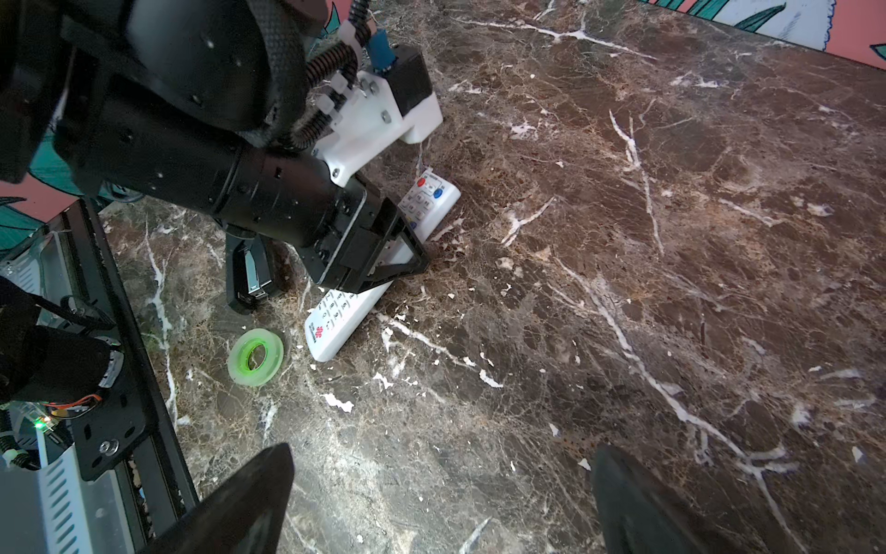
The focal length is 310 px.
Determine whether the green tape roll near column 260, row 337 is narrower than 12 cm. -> yep
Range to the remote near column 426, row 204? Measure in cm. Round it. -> 27 cm
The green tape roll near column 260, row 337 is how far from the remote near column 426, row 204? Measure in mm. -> 203 mm
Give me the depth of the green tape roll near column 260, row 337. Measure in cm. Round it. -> 30 cm
